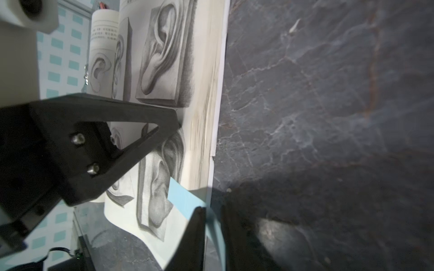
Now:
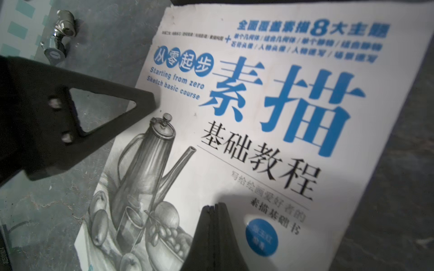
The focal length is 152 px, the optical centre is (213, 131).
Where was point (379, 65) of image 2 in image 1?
out of view
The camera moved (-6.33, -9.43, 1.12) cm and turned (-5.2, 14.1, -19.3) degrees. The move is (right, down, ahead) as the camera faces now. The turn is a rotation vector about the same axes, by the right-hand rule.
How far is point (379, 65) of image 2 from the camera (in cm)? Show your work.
Same point in image 1: out of view, so can't triangulate
Depth ≈ 7.4 cm
